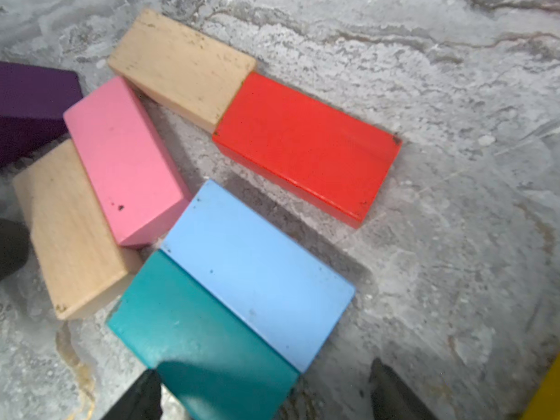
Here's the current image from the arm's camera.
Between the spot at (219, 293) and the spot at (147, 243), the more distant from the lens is the spot at (147, 243).
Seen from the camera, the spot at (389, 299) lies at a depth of 10.3 centimeters.
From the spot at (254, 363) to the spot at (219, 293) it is 2.1 centimeters.
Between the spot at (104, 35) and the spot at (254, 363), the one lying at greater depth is the spot at (104, 35).
